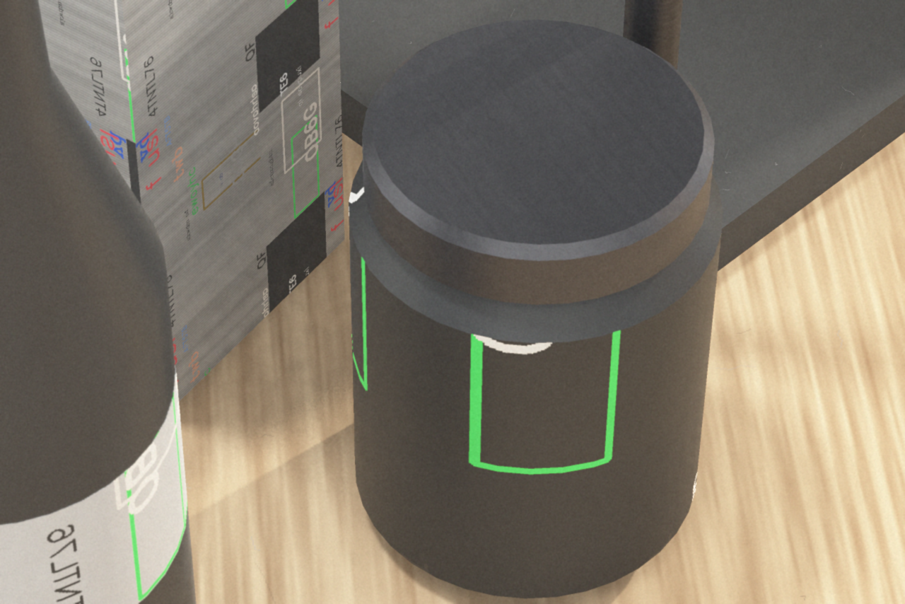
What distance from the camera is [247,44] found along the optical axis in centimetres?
59.0

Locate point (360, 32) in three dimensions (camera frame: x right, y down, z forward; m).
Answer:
(-0.021, -0.062, 0.692)

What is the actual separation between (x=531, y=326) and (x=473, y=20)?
6.93 inches

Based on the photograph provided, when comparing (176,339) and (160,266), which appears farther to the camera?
(176,339)

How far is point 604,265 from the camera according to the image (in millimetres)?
527

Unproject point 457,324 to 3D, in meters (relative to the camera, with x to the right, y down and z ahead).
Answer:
(0.001, 0.004, 0.537)

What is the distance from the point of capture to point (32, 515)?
458 mm

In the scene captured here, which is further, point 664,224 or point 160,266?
point 664,224

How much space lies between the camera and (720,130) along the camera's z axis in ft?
2.199

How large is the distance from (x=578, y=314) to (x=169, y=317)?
94mm

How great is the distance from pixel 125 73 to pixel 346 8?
0.485 feet

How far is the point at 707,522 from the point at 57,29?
165mm

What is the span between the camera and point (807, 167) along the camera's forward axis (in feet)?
2.175

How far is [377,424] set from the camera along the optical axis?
57.5 centimetres

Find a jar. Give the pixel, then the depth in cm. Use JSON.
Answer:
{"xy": [532, 306], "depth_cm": 53.4}

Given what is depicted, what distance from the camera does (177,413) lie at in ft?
1.586

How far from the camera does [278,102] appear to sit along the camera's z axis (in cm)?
61.0

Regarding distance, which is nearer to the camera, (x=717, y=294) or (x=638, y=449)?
(x=638, y=449)
